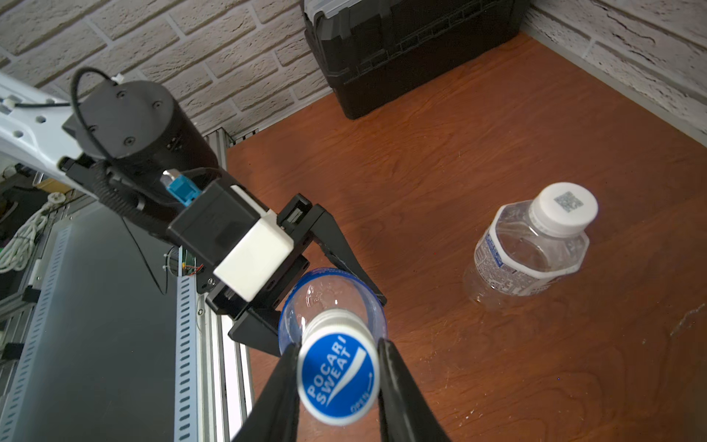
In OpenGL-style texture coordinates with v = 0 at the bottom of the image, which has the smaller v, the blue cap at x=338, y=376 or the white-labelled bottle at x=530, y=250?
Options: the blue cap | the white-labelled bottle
the blue cap
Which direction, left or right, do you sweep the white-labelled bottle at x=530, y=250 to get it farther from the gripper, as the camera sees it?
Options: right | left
right
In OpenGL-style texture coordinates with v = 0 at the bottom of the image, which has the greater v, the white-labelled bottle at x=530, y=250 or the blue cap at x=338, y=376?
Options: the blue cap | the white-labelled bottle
the white-labelled bottle
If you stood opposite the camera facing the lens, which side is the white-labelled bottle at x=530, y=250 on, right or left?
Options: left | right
left
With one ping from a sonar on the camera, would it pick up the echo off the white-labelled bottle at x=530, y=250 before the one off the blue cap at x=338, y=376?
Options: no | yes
no
